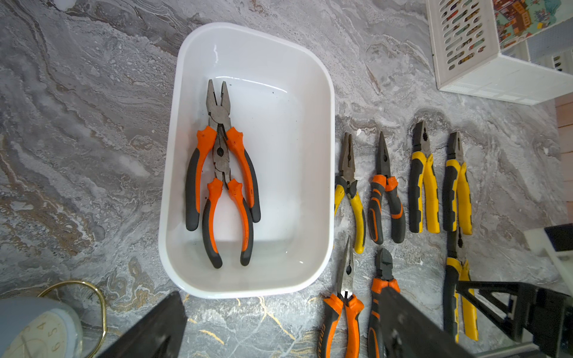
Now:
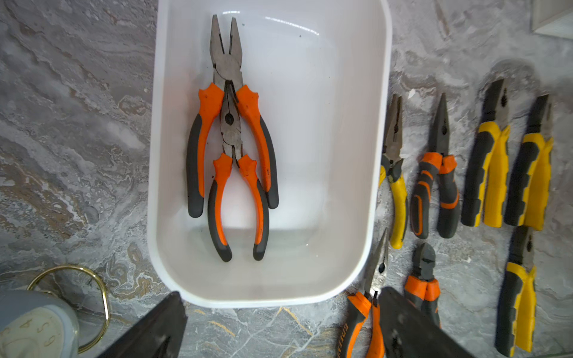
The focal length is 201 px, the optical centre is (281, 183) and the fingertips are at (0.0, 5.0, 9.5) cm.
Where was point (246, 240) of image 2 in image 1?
[234, 250]
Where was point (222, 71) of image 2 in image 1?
[215, 117]
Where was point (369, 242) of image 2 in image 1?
[331, 245]
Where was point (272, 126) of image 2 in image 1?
[254, 157]
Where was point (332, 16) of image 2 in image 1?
[295, 80]
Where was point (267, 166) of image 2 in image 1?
[250, 187]
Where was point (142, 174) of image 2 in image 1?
[146, 197]
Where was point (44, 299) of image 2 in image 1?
[57, 304]
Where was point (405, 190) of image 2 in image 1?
[361, 205]
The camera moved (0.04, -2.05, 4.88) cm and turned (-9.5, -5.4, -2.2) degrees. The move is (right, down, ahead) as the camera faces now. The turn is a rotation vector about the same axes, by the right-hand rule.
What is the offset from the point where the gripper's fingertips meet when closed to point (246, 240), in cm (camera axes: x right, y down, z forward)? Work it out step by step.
Same point in image 1: (234, 250)
Lens distortion: small
Corrected for the turn = (234, 250) rotated by (9.5, 5.4, 2.2) degrees = (253, 212)
Disparity in y = 212 - 240 = -28 px
Pixels from centre = 212 - 183 = 29 px
Depth = (focal length * move down - pixels from centre * move ahead) / disparity = (201 * (-2.05) - 29 * 4.88) / (-28) = (-412.05 - 141.52) / (-28) = -553.57 / (-28) = 19.8 cm
Right of the camera ≈ -3.5 cm
Down from the camera ≈ 5.2 cm
From the fingertips = (right, down, depth) - fingertips = (-3.5, 5.2, 19.8) - (0.0, 5.0, 9.5) = (-3.5, 0.2, 10.3) cm
Between the fingers? no
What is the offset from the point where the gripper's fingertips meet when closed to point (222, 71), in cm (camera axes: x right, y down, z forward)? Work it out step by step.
Same point in image 1: (215, 117)
Lens distortion: small
Corrected for the turn = (215, 117) rotated by (9.5, 5.4, 2.2) degrees = (235, 78)
Disparity in x = 235 - 222 = 13 px
Pixels from centre = 235 - 281 = -46 px
Depth = (focal length * move right - pixels from centre * move ahead) / disparity = (201 * 0.04 - (-46) * 4.88) / 13 = (8.04 - (-224.48)) / 13 = 232.52 / 13 = 17.9 cm
Right of the camera ≈ -5.3 cm
Down from the camera ≈ -9.4 cm
From the fingertips = (right, down, depth) - fingertips = (-5.3, -9.4, 17.9) - (0.0, 5.0, 9.5) = (-5.3, -14.4, 8.4) cm
Between the fingers? no
